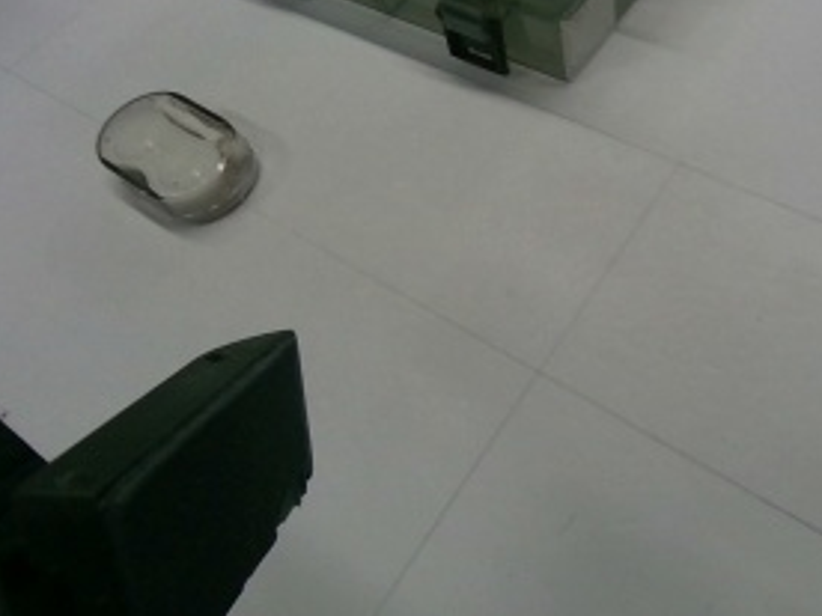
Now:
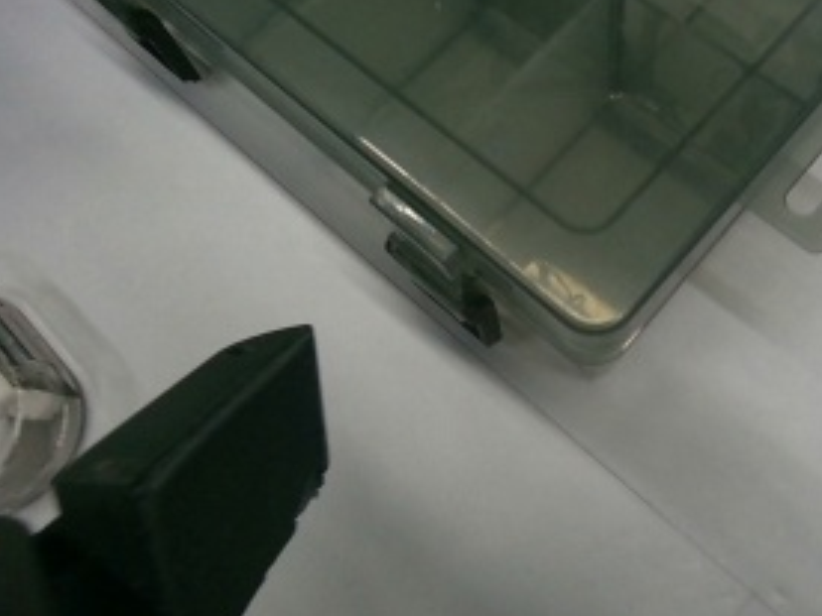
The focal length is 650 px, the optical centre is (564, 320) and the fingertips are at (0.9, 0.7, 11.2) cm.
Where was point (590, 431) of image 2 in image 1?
[572, 109]
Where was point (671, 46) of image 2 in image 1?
out of view
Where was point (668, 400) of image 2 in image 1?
[613, 87]
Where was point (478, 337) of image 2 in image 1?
[496, 71]
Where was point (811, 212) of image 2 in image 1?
out of view
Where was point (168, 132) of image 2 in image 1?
[287, 27]
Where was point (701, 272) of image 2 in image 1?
[624, 27]
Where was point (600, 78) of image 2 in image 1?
out of view
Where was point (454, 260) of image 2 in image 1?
out of view
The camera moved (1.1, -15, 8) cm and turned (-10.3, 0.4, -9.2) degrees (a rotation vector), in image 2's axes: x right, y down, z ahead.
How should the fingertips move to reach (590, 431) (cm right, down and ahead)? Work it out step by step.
Same point in image 1: (572, 109)
Lens distortion: small
With the camera's turn undone = (572, 109) rotated by (10.3, -0.4, 9.2) degrees = (614, -25)
Shift in y = -25 − 431 = -456 px
Pixels from centre = -25 − 320 = -345 px
Depth = (focal length × move down − pixels from centre × move ahead) ÷ shift = (650 × (-15) − (-345) × 8) ÷ (-456) = (-9750 − (-2760)) ÷ (-456) = -6990 ÷ (-456) = 15.3 cm
Right of the camera = (x − centre x) × depth ÷ focal length = (590 − 564) × 15.3 ÷ 650 = 0.6 cm
Down from the camera = (y − centre y) × depth ÷ focal length = (431 − 320) × 15.3 ÷ 650 = 2.6 cm
From the fingertips = (right, down, depth) − fingertips = (0.6, 2.6, 15.3) − (0.9, 0.7, 11.2) = (-0.3, 1.9, 4.1) cm
Between the fingers? no
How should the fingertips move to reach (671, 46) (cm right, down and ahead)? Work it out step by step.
Same point in image 1: out of view, so can't triangulate
Estimated depth ≈ 14.0 cm
Right of the camera = (x − centre x) × depth ÷ focal length = (671 − 564) × 14.0 ÷ 650 = 2.3 cm
Down from the camera = (y − centre y) × depth ÷ focal length = (46 − 320) × 14.0 ÷ 650 = -5.9 cm
From the fingertips = (right, down, depth) − fingertips = (2.3, -5.9, 14.0) − (0.9, 0.7, 11.2) = (1.4, -6.6, 2.8) cm
Between the fingers? no
